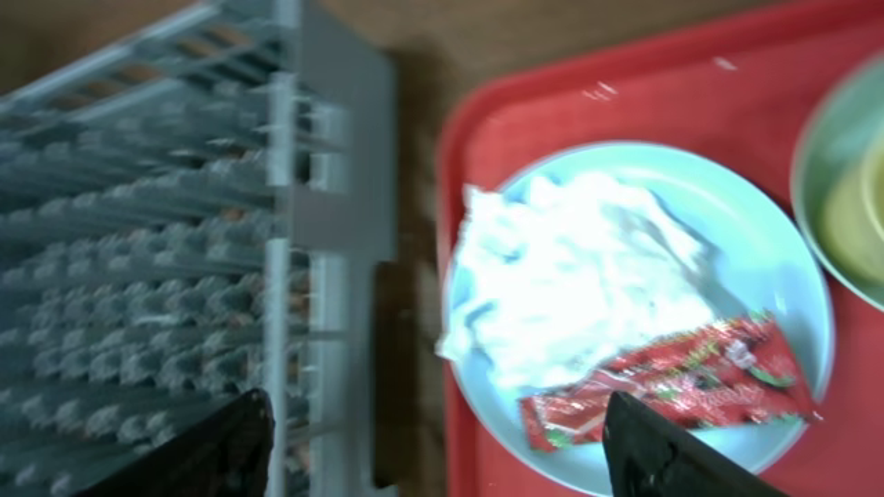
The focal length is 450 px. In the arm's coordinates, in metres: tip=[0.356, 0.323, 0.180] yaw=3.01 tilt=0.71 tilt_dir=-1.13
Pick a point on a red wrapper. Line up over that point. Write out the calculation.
Red wrapper: pixel (716, 377)
Going straight down, the gripper lands at: (566, 355)
Gap right in the picture ≈ 0.067 m
Gap up in the picture ≈ -0.007 m
Picture right, in the arm's axes = (cos(yaw), sin(yaw)) = (cos(3.01), sin(3.01)) = (-0.991, 0.131)
Picture up, in the arm's axes = (-sin(yaw), cos(yaw)) = (-0.131, -0.991)
Move = gap right · picture right + gap up · picture up = 0.067 · (-0.991, 0.131) + (-0.007) · (-0.131, -0.991) = (-0.065, 0.016) m
New position = tip + move = (0.356, 0.323) + (-0.065, 0.016) = (0.291, 0.339) m
Distance to move = √((-0.065)² + 0.016²) = 0.067 m
Lined up before the move (within 0.02 m)? 0.067 ≥ 0.02, so no
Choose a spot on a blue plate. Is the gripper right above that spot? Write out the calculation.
Blue plate: pixel (768, 276)
Going straight down, the gripper lands at: (566, 355)
Gap right in the picture ≈ 0.095 m
Gap up in the picture ≈ 0.040 m
Picture right, in the arm's axes = (cos(yaw), sin(yaw)) = (cos(3.01), sin(3.01)) = (-0.991, 0.131)
Picture up, in the arm's axes = (-sin(yaw), cos(yaw)) = (-0.131, -0.991)
Move = gap right · picture right + gap up · picture up = 0.095 · (-0.991, 0.131) + 0.040 · (-0.131, -0.991) = (-0.099, -0.027) m
New position = tip + move = (0.356, 0.323) + (-0.099, -0.027) = (0.257, 0.296) m
Distance to move = √((-0.099)² + (-0.027)²) = 0.103 m
Lined up (within 0.02 m)? 0.103 ≥ 0.02, so no
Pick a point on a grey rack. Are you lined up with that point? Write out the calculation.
Grey rack: pixel (198, 156)
Going straight down, the gripper lands at: (566, 355)
Gap right in the picture ≈ -0.321 m
Gap up in the picture ≈ 0.161 m
Picture right, in the arm's axes = (cos(yaw), sin(yaw)) = (cos(3.01), sin(3.01)) = (-0.991, 0.131)
Picture up, in the arm's axes = (-sin(yaw), cos(yaw)) = (-0.131, -0.991)
Move = gap right · picture right + gap up · picture up = -0.321 · (-0.991, 0.131) + 0.161 · (-0.131, -0.991) = (0.297, -0.202) m
New position = tip + move = (0.356, 0.323) + (0.297, -0.202) = (0.653, 0.121) m
Distance to move = √(0.297² + (-0.202)²) = 0.359 m
Lined up (within 0.02 m)? 0.359 ≥ 0.02, so no
